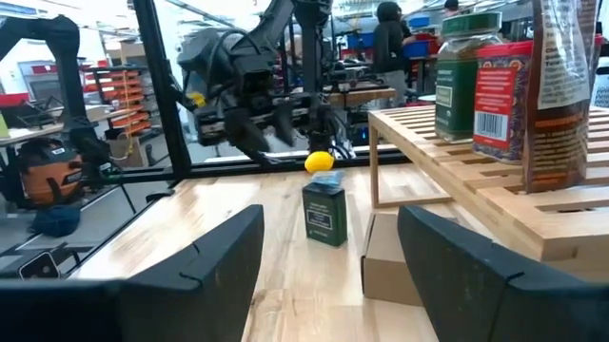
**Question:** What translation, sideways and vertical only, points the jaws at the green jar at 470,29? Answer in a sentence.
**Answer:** Aiming the tool tip at the green jar at 470,29 without moving forward requires 12.4 centimetres right and 7.7 centimetres up.

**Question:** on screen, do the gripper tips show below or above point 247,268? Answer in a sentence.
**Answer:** In the image, the gripper tips are above point 247,268.

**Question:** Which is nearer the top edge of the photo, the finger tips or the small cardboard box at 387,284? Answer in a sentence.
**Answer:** The finger tips are closer to the top edge than the small cardboard box at 387,284.

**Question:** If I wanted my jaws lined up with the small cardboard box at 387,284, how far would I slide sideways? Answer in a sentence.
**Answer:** For the fingers to line up with the small cardboard box at 387,284, the hand should shift 7.7 centimetres right.

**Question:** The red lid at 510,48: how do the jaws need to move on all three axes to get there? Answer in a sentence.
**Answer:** To land the fingertips on the red lid at 510,48, translate the gripper 12.5 centimetres right, 6.1 centimetres up and 12.1 centimetres forward.

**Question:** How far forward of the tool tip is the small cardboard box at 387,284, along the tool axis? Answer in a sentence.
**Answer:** Along the gripper's pointing direction, the small cardboard box at 387,284 lies ahead of the fingertips by 16.7 centimetres.

